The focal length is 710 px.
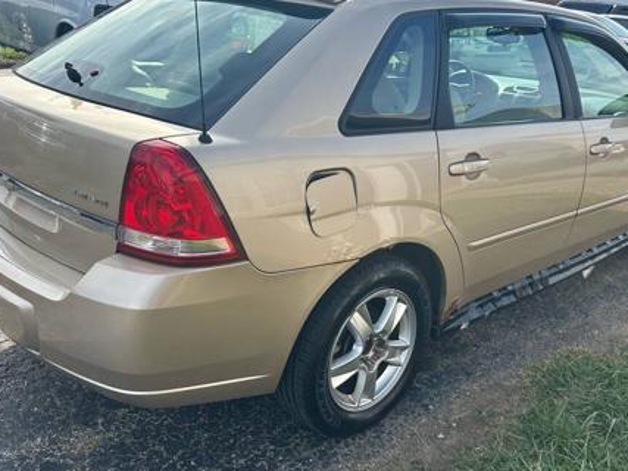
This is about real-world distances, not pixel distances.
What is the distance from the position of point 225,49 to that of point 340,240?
83 cm

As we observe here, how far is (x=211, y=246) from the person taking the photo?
86.4 inches

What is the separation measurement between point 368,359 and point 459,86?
3.96 feet

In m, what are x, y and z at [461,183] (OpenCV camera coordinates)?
(0.61, -0.22, 2.89)

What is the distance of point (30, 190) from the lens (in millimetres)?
2569

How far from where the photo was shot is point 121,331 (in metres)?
2.16

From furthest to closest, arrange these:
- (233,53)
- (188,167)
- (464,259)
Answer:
(464,259)
(233,53)
(188,167)

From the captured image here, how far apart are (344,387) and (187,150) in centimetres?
123

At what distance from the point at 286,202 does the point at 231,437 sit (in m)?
1.07

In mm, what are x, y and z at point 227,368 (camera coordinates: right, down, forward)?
(-288, 445, 2366)

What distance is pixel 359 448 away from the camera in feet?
9.13

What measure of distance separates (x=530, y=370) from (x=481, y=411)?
1.60 ft

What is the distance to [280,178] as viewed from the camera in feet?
7.51

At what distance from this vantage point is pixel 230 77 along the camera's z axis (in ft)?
8.14

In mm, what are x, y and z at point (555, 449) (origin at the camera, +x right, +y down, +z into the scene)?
(933, 828, 2656)

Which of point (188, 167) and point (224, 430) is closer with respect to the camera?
point (188, 167)

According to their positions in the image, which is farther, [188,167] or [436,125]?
[436,125]

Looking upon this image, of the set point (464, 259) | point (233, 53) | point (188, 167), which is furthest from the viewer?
point (464, 259)

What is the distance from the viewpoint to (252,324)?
7.64 ft

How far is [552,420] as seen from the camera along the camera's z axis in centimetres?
284

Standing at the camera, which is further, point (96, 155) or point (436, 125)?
point (436, 125)

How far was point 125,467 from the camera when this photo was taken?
263 cm

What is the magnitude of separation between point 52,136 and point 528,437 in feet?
6.87
